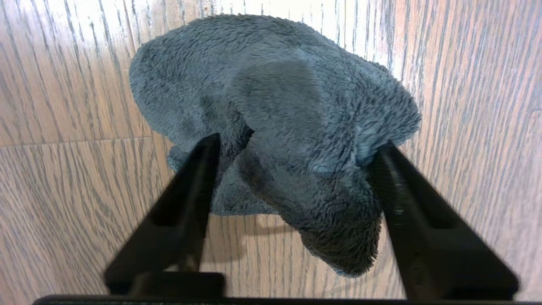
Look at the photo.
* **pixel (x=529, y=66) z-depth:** 17.7 cm
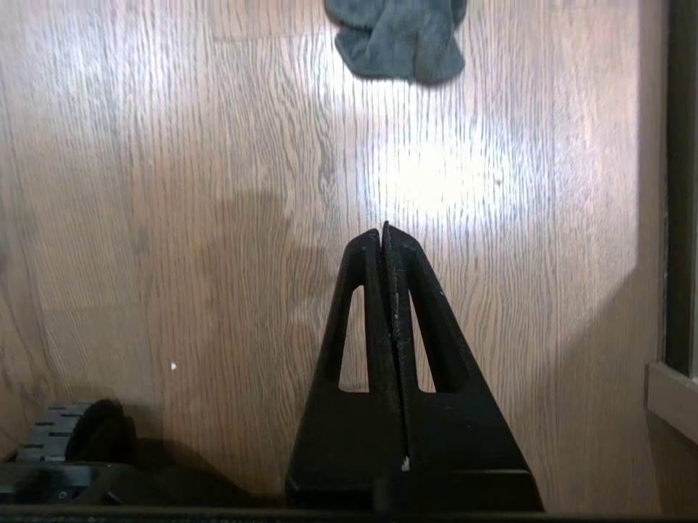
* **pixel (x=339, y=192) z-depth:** 54.7 cm
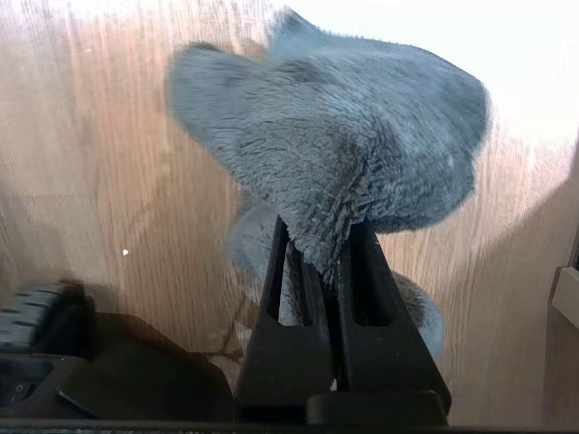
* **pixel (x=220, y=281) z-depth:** 53.0 cm
